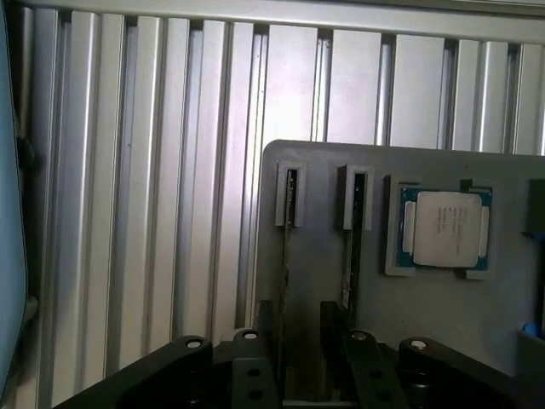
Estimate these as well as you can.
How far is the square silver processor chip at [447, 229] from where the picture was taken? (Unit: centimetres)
Maybe 18.7 cm.

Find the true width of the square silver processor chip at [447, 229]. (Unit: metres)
Looks like 0.037 m.

